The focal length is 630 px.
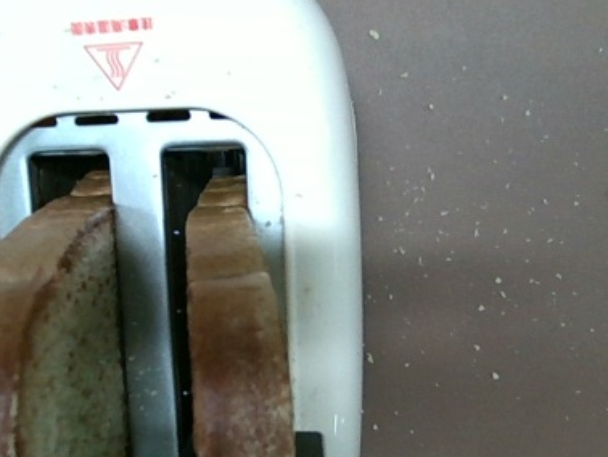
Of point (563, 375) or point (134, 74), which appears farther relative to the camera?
point (563, 375)

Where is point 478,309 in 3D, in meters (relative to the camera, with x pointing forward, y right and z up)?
(0.345, 0.096, -0.045)

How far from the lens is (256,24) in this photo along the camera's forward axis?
0.580 feet

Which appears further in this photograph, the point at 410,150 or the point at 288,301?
the point at 410,150

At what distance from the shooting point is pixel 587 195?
0.335 m

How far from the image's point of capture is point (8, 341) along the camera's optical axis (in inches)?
4.79

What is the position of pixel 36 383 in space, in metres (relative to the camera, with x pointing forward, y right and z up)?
(0.127, -0.055, -0.032)

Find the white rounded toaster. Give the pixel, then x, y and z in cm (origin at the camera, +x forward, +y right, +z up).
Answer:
(240,18), at (17.6, -1.8, 5.9)

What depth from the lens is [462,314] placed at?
0.346 meters

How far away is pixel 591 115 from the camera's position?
33.0cm

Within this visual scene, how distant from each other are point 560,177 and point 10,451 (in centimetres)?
30.0

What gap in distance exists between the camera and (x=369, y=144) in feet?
1.108

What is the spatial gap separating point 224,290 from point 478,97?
0.246 meters

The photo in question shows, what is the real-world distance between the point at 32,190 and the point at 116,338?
0.173ft

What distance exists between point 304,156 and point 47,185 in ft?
0.273

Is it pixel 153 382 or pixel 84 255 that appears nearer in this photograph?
pixel 84 255

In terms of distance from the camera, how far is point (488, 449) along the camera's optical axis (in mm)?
354

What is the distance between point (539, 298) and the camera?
0.343m
